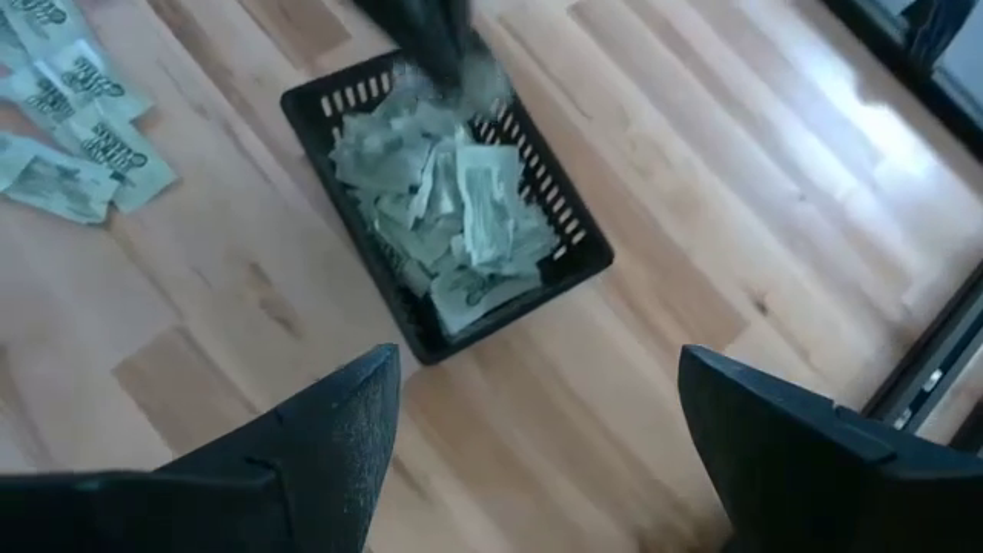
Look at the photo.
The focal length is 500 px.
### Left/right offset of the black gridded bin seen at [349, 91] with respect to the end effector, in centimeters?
Maybe 9.3 centimeters left.

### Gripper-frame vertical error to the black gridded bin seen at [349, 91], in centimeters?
It's 5.5 centimeters up in the gripper's frame.

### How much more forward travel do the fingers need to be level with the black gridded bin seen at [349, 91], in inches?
7.6 inches or so.

